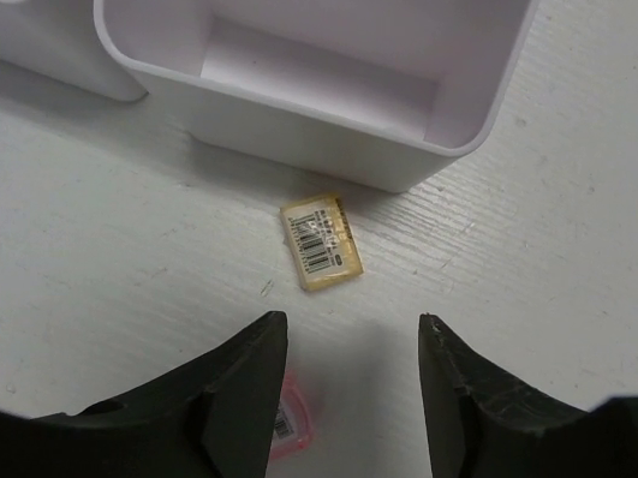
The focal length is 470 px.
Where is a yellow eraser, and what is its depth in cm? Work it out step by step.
Pixel: (322, 244)
Edges: (308, 199), (334, 284)
Size in the image = sqrt((334 - 308)^2 + (284 - 199)^2) = 89 px
True size ≈ 3.2 cm
Depth = focal length * true size / size in the image = 470 * 3.2 / 89 = 16.9 cm
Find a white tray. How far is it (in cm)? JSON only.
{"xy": [353, 159], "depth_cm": 14.7}
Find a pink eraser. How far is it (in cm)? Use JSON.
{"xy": [293, 417], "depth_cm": 16.9}
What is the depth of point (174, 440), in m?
0.066
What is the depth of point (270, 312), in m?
0.145
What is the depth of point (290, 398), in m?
0.170
